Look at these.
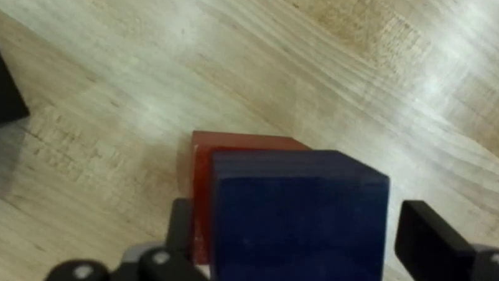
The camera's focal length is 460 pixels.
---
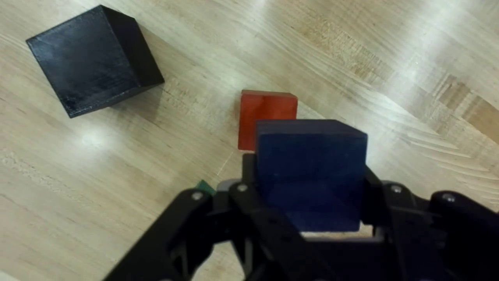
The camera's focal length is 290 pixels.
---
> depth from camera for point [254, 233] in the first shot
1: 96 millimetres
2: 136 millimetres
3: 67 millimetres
2
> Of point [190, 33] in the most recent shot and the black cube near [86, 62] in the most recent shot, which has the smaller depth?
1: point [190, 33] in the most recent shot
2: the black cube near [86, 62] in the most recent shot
2
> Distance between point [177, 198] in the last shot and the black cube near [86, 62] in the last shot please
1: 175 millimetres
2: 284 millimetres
1
